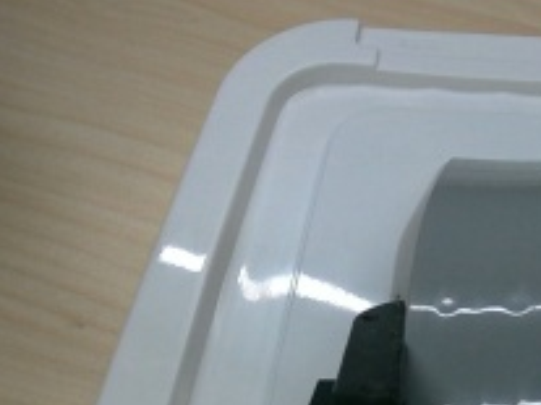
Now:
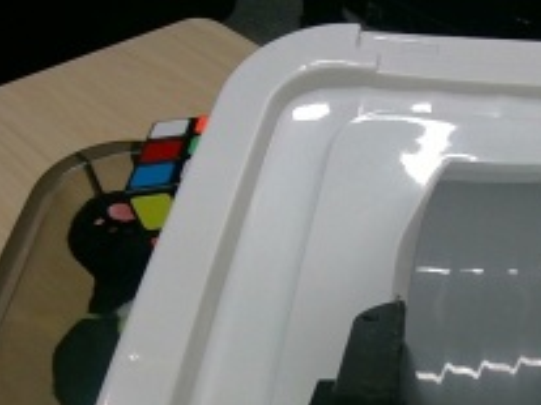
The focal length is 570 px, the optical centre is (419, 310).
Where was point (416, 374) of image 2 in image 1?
moved
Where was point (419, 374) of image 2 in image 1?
moved
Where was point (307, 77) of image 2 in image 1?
moved
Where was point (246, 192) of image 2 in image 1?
moved
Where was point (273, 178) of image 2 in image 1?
moved
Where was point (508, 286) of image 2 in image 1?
moved
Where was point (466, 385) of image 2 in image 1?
moved
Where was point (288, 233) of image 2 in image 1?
moved
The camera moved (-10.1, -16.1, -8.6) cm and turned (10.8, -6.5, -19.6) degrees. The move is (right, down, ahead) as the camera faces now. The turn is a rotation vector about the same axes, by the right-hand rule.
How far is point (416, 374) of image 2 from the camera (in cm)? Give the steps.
Same point in image 1: it moved, so can't triangulate
Depth ≈ 8.5 cm
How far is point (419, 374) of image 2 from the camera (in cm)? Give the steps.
Same point in image 1: it moved, so can't triangulate
Depth ≈ 8.5 cm
